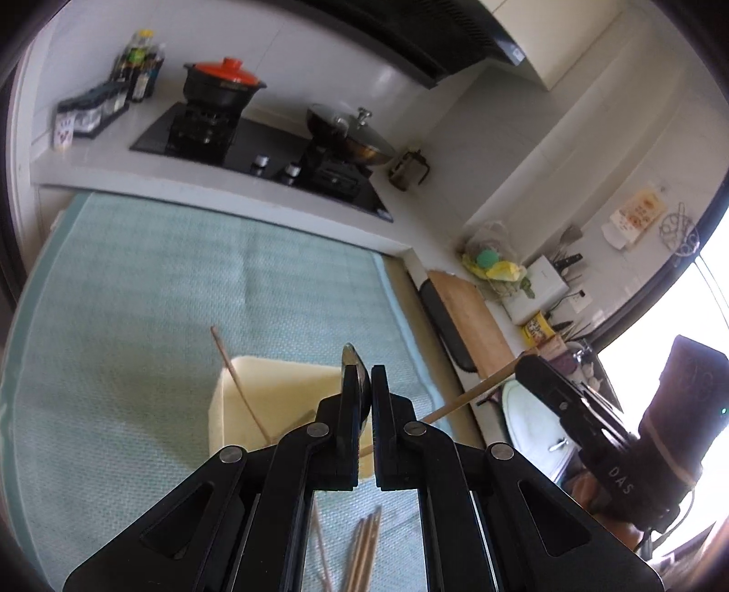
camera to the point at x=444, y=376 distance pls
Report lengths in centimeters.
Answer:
Measured from the camera, the point at x=444, y=376 is 61.8 centimeters away.
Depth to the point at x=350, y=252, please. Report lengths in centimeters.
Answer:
The point at x=350, y=252 lies at roughly 69.7 centimeters from the camera.
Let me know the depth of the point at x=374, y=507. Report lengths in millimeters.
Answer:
The distance between the lens and the point at x=374, y=507 is 334 millimeters.
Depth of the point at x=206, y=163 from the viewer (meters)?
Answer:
The range from the camera to the point at x=206, y=163 is 0.506 meters.
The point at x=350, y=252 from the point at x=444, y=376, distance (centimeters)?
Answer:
From the point at x=350, y=252 to the point at x=444, y=376 it is 37.6 centimeters.
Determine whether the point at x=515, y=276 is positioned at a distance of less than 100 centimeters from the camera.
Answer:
yes
